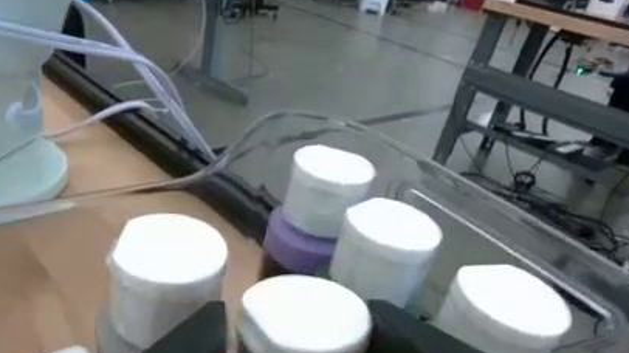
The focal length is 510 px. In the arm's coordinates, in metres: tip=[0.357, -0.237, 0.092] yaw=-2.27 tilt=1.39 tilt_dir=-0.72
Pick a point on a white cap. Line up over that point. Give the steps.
White cap: at (333, 172)
Where the gripper would land: (294, 320)
Error right in the picture: about 0.017 m
Error up in the picture: about 0.065 m
Picture right, in the arm's axes = (cos(yaw), sin(yaw)) = (cos(-2.27), sin(-2.27)) = (-0.644, -0.765)
Picture up, in the arm's axes = (-sin(yaw), cos(yaw)) = (0.765, -0.644)
Move = error right * picture right + error up * picture up = 0.017 * (-0.644, -0.765) + 0.065 * (0.765, -0.644) = (0.039, -0.055) m
Target = tip + move = (0.357, -0.237) + (0.039, -0.055) = (0.396, -0.292) m
Length of the move = sqrt(0.039^2 + (-0.055)^2) = 0.067 m
Already lined up (within 0.02 m)? 0.067 >= 0.02, so no
